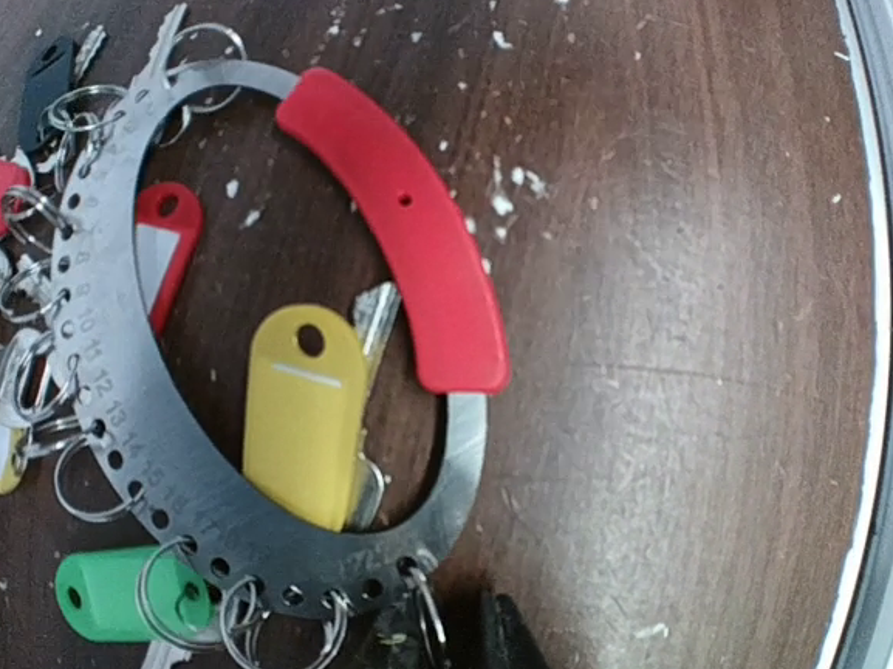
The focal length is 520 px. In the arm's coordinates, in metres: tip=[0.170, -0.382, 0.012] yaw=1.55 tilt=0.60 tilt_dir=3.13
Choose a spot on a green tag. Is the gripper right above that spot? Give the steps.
Green tag: pixel (96, 581)
Going straight down, the gripper lands at: (452, 609)
Gap right in the image ≈ -0.083 m
Gap up in the image ≈ -0.001 m
Image right, in the arm's axes = (cos(yaw), sin(yaw)) = (cos(1.55), sin(1.55)) = (0.021, 1.000)
Image up, in the arm's axes = (-sin(yaw), cos(yaw)) = (-1.000, 0.021)
Move = gap right * image right + gap up * image up = -0.083 * (0.021, 1.000) + (-0.001) * (-1.000, 0.021) = (-0.001, -0.083) m
Target = tip + move = (0.170, -0.382) + (-0.001, -0.083) = (0.169, -0.465) m
Length of the move = sqrt((-0.001)^2 + (-0.083)^2) = 0.083 m
Lined up (within 0.02 m)? 0.083 >= 0.02, so no
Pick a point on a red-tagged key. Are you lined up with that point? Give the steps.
Red-tagged key: pixel (169, 209)
Going straight down, the gripper lands at: (452, 609)
Gap right in the image ≈ -0.068 m
Gap up in the image ≈ 0.088 m
Image right, in the arm's axes = (cos(yaw), sin(yaw)) = (cos(1.55), sin(1.55)) = (0.021, 1.000)
Image up, in the arm's axes = (-sin(yaw), cos(yaw)) = (-1.000, 0.021)
Move = gap right * image right + gap up * image up = -0.068 * (0.021, 1.000) + 0.088 * (-1.000, 0.021) = (-0.089, -0.066) m
Target = tip + move = (0.170, -0.382) + (-0.089, -0.066) = (0.081, -0.448) m
Length of the move = sqrt((-0.089)^2 + (-0.066)^2) = 0.111 m
Lined up (within 0.02 m)? 0.111 >= 0.02, so no
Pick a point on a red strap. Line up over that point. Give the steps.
Red strap: pixel (398, 192)
Going straight down, the gripper lands at: (452, 609)
Gap right in the image ≈ -0.011 m
Gap up in the image ≈ 0.085 m
Image right, in the arm's axes = (cos(yaw), sin(yaw)) = (cos(1.55), sin(1.55)) = (0.021, 1.000)
Image up, in the arm's axes = (-sin(yaw), cos(yaw)) = (-1.000, 0.021)
Move = gap right * image right + gap up * image up = -0.011 * (0.021, 1.000) + 0.085 * (-1.000, 0.021) = (-0.085, -0.009) m
Target = tip + move = (0.170, -0.382) + (-0.085, -0.009) = (0.085, -0.391) m
Length of the move = sqrt((-0.085)^2 + (-0.009)^2) = 0.085 m
Lined up to begin with (within 0.02 m)? 0.085 >= 0.02, so no
